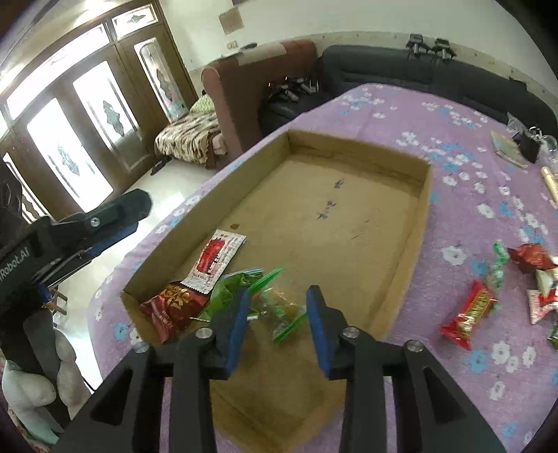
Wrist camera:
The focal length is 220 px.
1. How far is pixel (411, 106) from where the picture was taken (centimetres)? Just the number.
36.0
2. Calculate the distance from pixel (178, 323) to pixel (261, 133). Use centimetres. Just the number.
137.3
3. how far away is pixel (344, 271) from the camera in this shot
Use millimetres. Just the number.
174
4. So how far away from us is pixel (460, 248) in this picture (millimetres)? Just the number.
155
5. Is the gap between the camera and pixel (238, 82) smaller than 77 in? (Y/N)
Y.
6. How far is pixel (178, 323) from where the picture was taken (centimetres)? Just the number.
15.5
